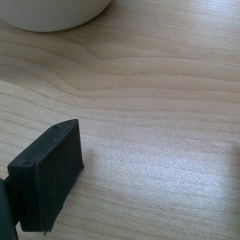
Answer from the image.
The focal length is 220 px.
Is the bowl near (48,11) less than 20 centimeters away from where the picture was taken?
yes

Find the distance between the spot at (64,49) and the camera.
Maybe 14.4 centimeters.

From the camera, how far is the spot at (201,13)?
14.8 centimeters from the camera.

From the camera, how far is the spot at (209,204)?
That's 9.1 centimeters.

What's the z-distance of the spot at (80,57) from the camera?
Its depth is about 13.9 centimeters.

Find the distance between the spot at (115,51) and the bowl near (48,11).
4.3 centimeters

